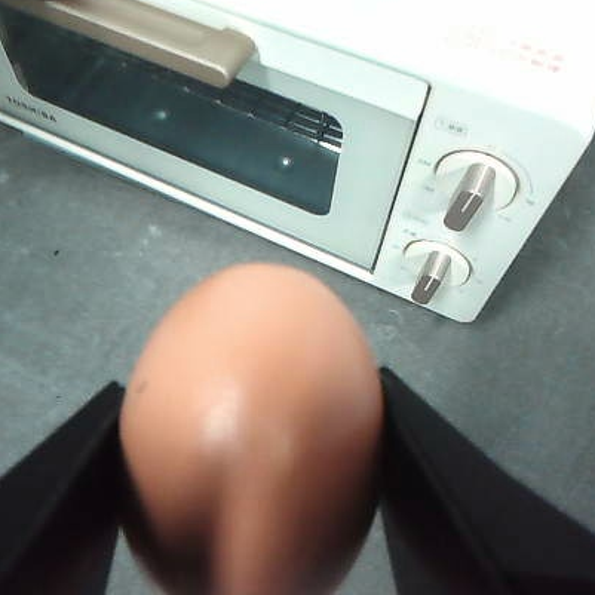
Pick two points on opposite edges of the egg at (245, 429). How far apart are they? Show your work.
Real size ≈ 3.9 cm
Opposite edges: (119, 429), (380, 429)
Size in pixels = 380 - 119 = 261 px
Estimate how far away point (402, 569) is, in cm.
9.7
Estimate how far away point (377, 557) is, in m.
0.359
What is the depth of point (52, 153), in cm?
50.5
